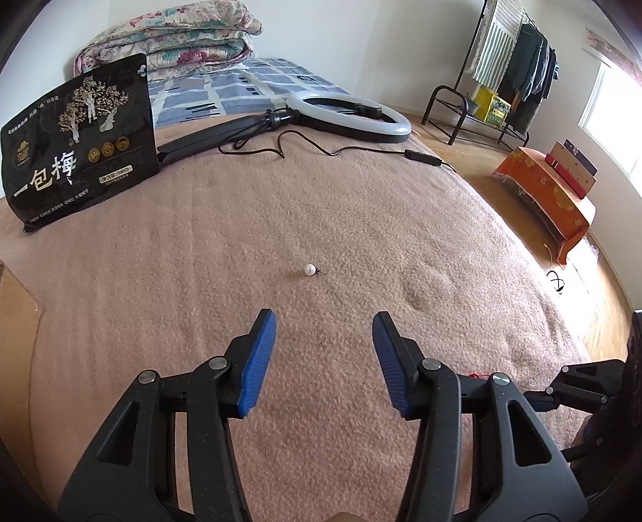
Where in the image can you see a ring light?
(349,115)

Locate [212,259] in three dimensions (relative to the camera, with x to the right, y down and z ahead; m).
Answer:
(-0.087, 0.005, 0.183)

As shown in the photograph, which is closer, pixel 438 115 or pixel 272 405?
pixel 272 405

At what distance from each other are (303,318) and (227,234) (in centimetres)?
9.8

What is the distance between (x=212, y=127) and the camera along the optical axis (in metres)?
0.278

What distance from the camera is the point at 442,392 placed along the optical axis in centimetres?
6.2

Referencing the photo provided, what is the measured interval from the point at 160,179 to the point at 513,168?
169.9 cm

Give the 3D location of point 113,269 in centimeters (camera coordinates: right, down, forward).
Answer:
(-17.7, 1.4, 15.5)

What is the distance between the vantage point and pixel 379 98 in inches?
61.80

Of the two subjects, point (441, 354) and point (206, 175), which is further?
point (206, 175)

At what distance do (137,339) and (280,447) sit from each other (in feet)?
0.386

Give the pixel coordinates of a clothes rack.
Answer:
(506, 64)

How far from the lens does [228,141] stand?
29.9cm

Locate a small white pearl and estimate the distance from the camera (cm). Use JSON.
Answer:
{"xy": [309, 269], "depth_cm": 18.7}

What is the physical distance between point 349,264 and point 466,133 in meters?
2.368

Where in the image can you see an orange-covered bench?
(550, 193)

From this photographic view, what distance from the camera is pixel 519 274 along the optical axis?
9.53 inches

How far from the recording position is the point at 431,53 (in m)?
1.316

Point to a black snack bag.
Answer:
(80,137)

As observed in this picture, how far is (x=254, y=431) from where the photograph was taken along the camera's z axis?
112 millimetres

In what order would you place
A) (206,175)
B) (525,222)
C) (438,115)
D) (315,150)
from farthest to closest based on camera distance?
1. (438,115)
2. (525,222)
3. (315,150)
4. (206,175)

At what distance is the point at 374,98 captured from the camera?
156.2 centimetres
